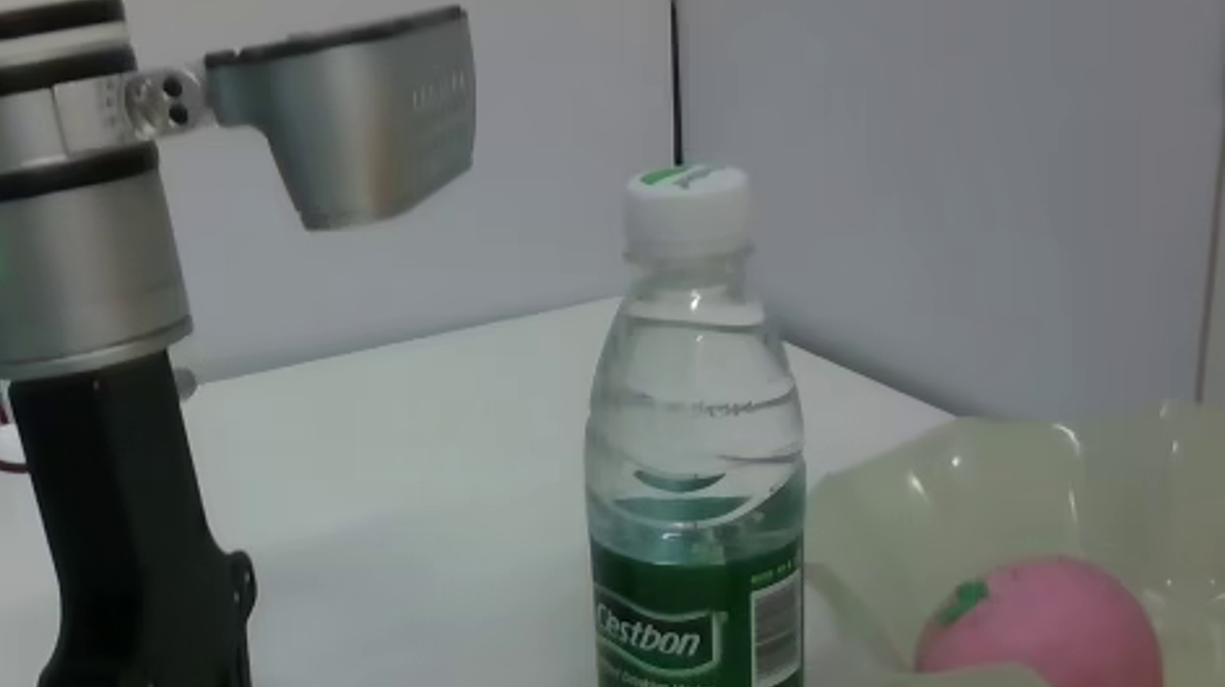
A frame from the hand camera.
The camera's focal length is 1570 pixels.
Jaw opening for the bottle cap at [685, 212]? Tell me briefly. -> Measured across, the bottle cap at [685, 212] comes to 3.1 cm.
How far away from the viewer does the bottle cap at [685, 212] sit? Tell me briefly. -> The bottle cap at [685, 212] lies at roughly 39.2 cm from the camera.
